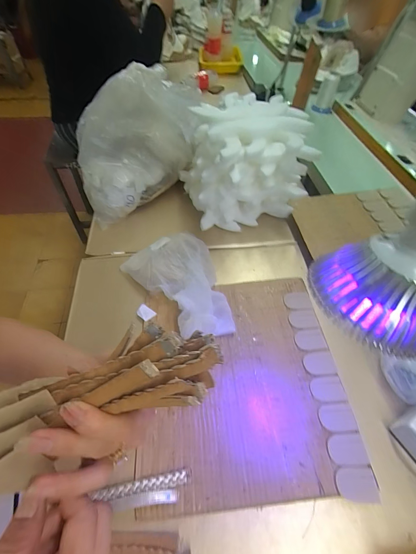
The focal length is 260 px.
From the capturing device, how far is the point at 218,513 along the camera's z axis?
29.5 centimetres

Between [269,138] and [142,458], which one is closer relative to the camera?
[142,458]

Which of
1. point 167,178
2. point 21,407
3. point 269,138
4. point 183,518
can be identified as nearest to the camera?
point 21,407

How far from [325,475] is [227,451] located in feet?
0.391

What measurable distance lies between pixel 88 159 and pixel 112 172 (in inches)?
2.23

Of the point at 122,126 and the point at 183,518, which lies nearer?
the point at 183,518

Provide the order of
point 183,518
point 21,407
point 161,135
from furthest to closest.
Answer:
point 161,135 > point 183,518 > point 21,407

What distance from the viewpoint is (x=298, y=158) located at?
50.2cm

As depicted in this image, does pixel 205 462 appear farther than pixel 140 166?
No

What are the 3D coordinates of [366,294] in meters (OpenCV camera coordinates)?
(0.095, 0.010, 0.156)

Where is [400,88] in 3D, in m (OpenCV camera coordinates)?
(0.548, -0.539, 0.740)

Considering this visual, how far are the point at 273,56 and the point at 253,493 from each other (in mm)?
1645

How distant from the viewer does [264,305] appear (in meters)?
0.449

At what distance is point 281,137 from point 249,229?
7.30 inches

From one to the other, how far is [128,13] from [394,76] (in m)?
0.851

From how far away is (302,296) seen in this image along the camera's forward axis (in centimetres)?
45.3

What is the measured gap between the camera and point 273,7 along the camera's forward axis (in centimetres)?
125.3

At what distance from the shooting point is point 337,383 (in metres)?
0.371

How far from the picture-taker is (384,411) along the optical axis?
1.212 ft

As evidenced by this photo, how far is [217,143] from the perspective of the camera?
472 mm

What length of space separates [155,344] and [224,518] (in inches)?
10.44

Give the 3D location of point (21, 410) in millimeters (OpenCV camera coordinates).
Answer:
(-117, 84, 164)

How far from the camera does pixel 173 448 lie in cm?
32.3
